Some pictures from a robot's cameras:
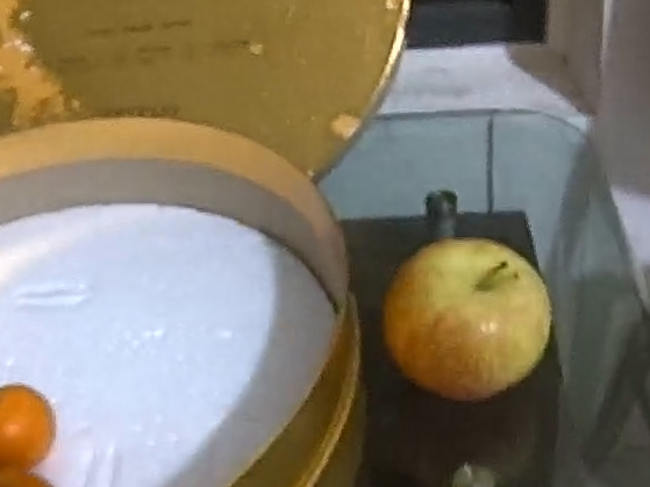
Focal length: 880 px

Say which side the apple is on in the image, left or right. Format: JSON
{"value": "right"}
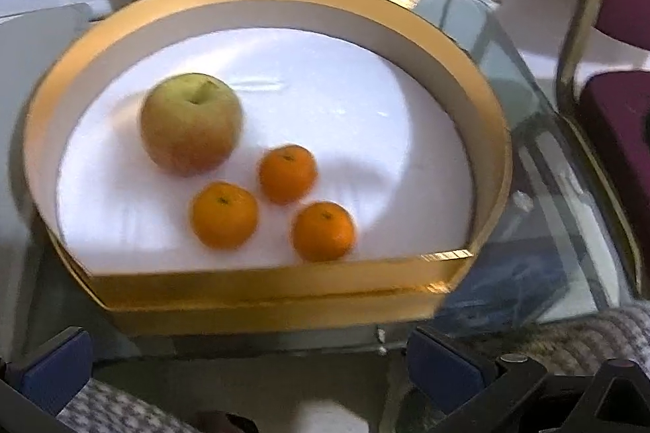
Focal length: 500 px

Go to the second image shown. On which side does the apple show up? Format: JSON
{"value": "left"}
